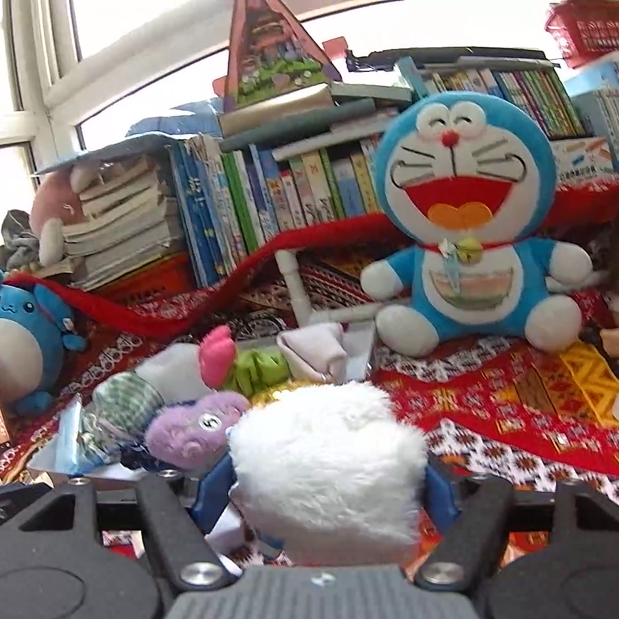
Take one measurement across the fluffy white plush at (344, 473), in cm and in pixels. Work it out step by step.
Physical span ≈ 5.6 cm
Edge pixels: (238, 478), (423, 471)
Apparent span = √((423 - 238)² + (478 - 471)²) = 185 px
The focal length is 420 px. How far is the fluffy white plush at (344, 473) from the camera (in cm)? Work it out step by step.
Depth = focal length × physical span / apparent span = 420 × 5.6 / 185 = 12.7 cm
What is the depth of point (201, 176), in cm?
50.0
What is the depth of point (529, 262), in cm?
33.7
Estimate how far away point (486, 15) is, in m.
0.499
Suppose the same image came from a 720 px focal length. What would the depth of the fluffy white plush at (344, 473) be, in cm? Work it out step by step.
Depth = focal length × physical span / apparent span = 720 × 5.6 / 185 = 21.8 cm
